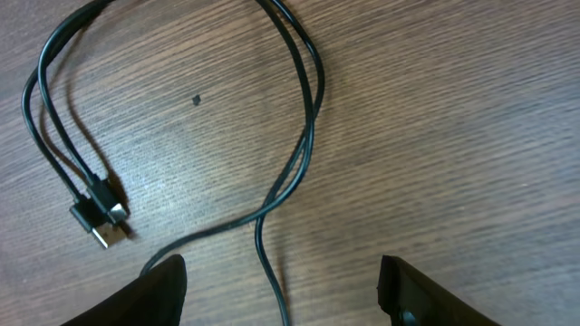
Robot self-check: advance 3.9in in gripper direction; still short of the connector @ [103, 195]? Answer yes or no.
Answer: No.
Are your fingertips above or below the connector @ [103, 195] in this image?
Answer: Below.
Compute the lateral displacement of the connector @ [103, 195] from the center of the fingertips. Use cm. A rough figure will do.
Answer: 10cm left.
